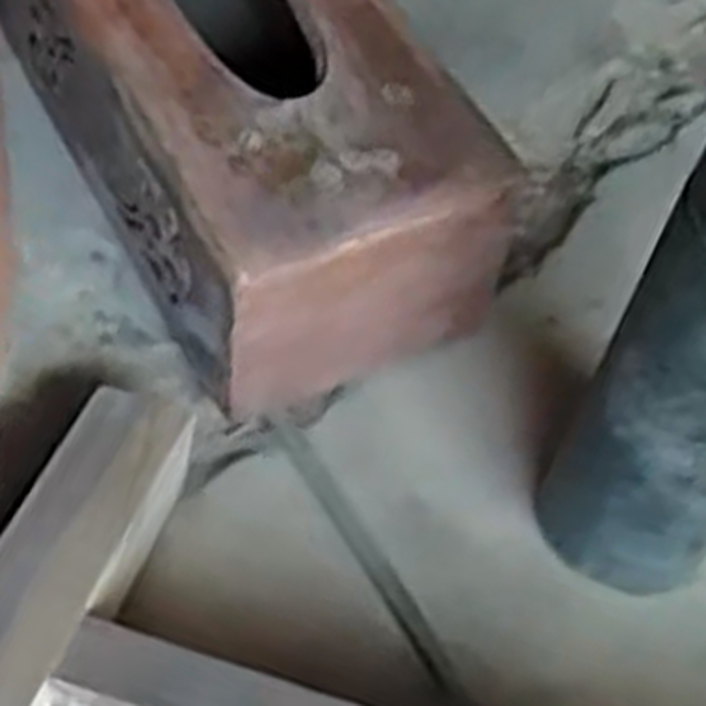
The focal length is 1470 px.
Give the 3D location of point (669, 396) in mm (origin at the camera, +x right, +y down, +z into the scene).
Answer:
(101, 15, 482)

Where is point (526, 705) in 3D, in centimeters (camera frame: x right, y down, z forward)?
(6.6, 13.3, 55.2)

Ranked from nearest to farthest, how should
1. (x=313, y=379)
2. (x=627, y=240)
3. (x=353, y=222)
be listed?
(x=353, y=222) → (x=313, y=379) → (x=627, y=240)

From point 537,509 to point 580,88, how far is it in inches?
10.30

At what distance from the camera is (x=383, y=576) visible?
0.562 metres

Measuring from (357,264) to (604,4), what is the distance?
0.300m

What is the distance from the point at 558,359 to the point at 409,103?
0.134 metres

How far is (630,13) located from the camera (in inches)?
30.93

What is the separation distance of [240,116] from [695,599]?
25.6 centimetres

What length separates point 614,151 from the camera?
72.7 centimetres

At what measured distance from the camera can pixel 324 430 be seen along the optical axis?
60.5 centimetres

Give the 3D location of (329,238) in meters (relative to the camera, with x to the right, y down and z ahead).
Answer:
(-0.009, -0.041, 0.534)

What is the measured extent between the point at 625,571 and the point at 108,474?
200 mm

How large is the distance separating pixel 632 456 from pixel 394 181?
136 millimetres

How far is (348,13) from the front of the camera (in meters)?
0.609

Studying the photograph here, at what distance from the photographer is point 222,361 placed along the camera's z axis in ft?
1.878

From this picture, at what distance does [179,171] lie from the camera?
557mm

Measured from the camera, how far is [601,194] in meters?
0.698

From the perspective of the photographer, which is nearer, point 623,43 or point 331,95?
point 331,95

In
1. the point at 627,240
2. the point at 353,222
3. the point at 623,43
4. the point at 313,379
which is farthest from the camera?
the point at 623,43

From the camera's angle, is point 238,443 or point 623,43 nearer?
point 238,443

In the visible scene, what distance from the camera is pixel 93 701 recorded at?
17.78 inches

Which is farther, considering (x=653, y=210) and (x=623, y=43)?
(x=623, y=43)
